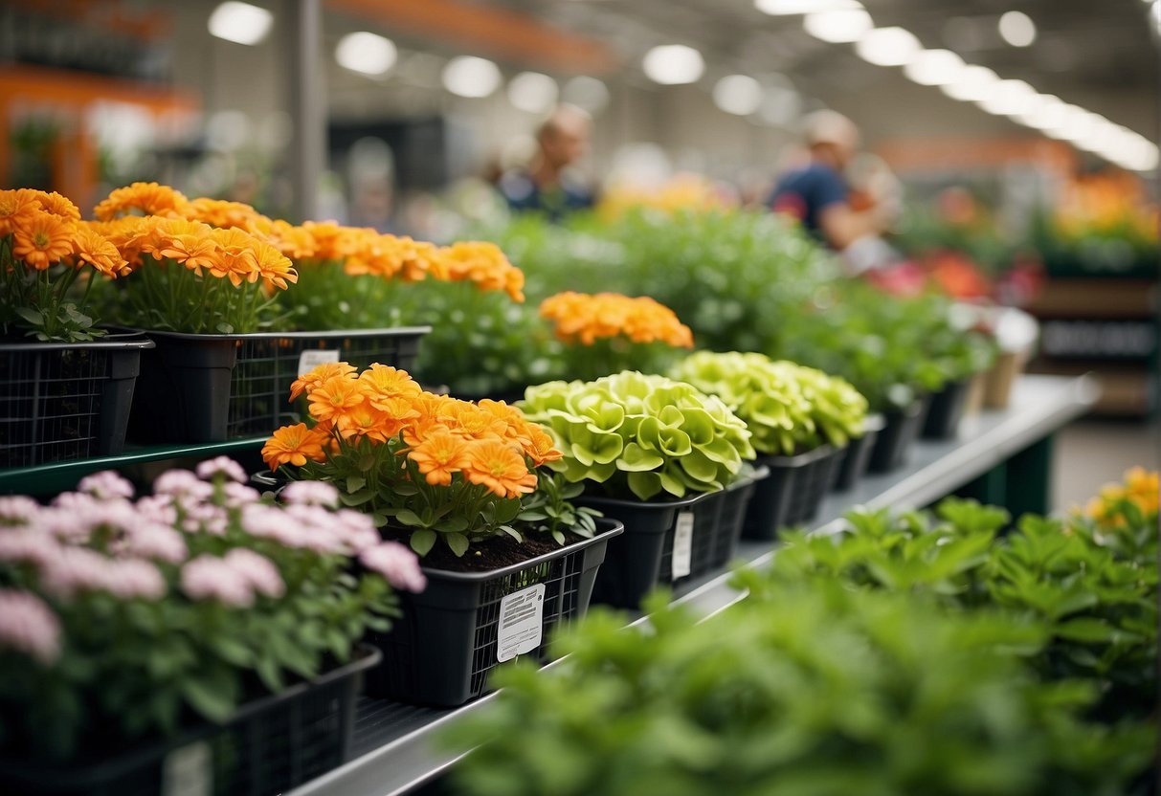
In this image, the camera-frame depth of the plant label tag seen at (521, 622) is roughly 125 cm.
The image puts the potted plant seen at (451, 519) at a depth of 123 cm.
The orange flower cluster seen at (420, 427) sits 121 cm from the camera.
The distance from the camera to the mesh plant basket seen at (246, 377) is 137 cm.
